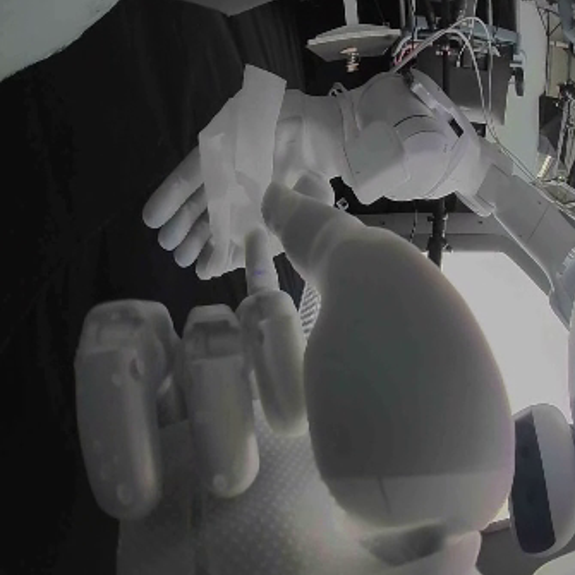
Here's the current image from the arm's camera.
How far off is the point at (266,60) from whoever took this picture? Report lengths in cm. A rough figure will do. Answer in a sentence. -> The camera is 134 centimetres from the point at (266,60).
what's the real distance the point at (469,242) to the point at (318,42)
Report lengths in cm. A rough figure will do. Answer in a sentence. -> I get 228 centimetres.
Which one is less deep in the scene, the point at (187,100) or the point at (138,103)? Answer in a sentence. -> The closer one is the point at (138,103).
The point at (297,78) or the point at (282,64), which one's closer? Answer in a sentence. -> That's the point at (282,64).
